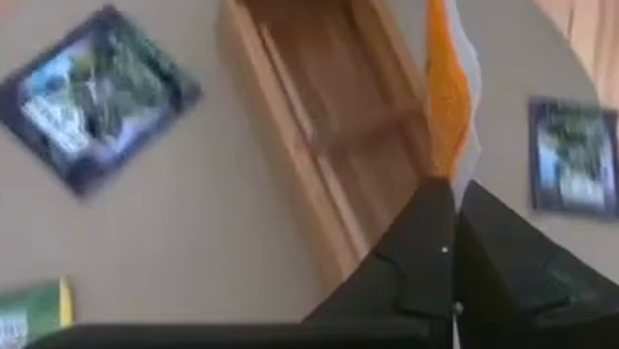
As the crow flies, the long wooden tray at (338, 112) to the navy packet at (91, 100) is 12.2 centimetres.
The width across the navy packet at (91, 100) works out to 7.5 centimetres.
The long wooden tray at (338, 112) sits 31.4 centimetres from the camera.
